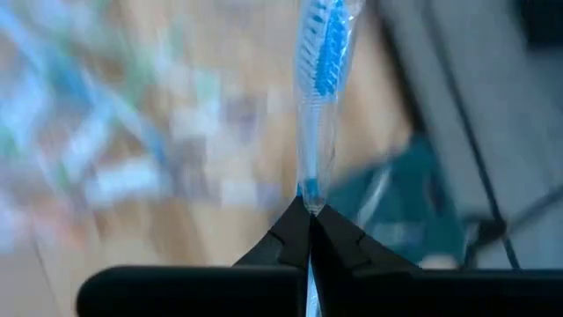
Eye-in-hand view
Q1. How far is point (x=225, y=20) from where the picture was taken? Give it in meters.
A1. 0.328 m

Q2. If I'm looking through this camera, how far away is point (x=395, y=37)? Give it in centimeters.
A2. 43.1 cm

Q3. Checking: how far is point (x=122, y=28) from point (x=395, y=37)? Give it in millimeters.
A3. 367 mm

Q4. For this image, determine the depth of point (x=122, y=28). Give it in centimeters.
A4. 28.3 cm

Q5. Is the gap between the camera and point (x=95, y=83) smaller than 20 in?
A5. yes

